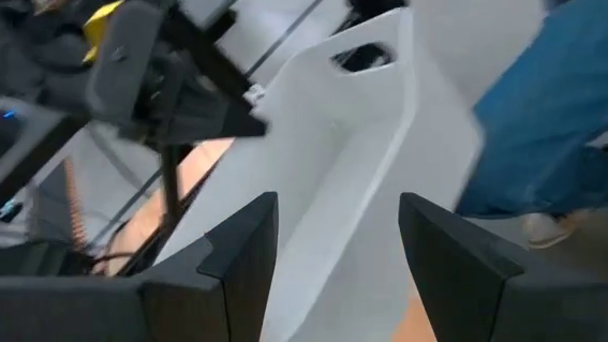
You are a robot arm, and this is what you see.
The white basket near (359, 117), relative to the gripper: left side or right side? Relative to the end effector, the white basket near (359, 117) falls on the right.
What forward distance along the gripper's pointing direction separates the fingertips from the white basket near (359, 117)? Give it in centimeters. Measured along the approach axis, the fingertips are short of the white basket near (359, 117) by 18.0 cm.
